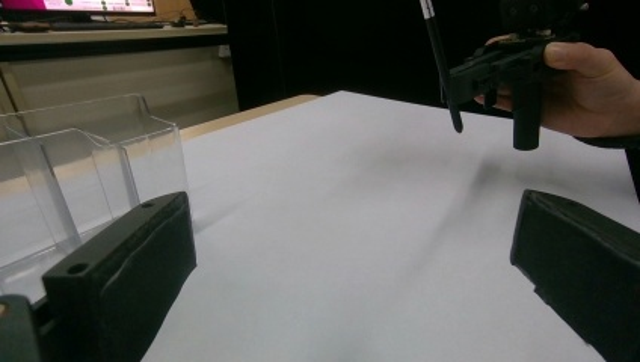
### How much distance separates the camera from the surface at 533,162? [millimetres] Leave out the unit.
420

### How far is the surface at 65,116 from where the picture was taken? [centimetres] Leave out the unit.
22.7

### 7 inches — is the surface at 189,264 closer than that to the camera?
yes

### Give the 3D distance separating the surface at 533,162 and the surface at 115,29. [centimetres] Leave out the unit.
163.7

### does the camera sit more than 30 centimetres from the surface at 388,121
yes

